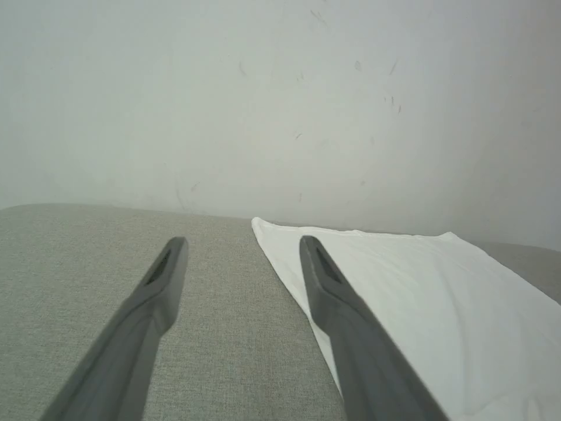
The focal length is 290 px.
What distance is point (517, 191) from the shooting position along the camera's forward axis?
2.185 feet

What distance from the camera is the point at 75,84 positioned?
46.3 cm

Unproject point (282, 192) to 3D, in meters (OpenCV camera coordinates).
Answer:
(0.004, -0.038, 0.610)

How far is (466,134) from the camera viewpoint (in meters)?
0.585

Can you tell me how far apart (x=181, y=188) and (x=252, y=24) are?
331mm

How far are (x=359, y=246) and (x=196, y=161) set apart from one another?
0.347 meters

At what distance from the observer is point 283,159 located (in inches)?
22.54

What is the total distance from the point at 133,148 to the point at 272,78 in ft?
0.975

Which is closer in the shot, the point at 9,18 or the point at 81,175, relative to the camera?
the point at 9,18

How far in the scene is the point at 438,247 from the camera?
0.430 meters

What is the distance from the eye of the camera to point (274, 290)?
30.9 cm

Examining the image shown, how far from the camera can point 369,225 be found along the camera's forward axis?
67.0cm

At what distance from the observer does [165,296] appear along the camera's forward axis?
7.6cm

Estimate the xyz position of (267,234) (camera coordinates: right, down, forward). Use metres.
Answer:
(-0.018, 0.034, 0.409)

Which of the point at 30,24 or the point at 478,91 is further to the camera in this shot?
the point at 478,91

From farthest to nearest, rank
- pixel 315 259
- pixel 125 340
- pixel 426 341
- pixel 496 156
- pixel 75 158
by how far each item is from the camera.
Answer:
pixel 496 156 > pixel 75 158 > pixel 426 341 > pixel 315 259 > pixel 125 340

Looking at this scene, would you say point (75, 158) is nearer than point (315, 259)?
No

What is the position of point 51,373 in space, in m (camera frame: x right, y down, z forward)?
(-0.171, 0.123, 0.198)

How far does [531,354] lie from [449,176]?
42.6 centimetres

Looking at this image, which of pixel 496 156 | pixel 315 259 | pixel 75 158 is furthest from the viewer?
pixel 496 156

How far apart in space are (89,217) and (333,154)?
444 millimetres

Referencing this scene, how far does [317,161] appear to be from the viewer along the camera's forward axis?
1.910ft

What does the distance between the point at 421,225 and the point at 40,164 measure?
83.2 centimetres
